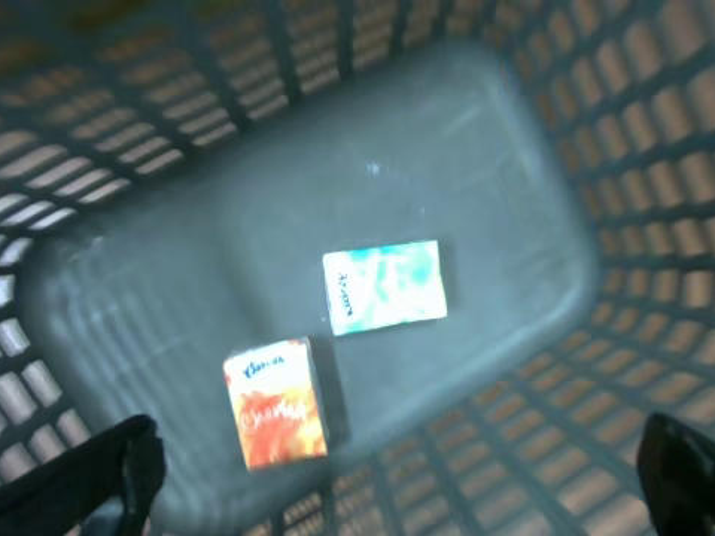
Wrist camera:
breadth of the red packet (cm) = 5
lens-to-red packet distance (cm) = 30
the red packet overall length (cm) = 8
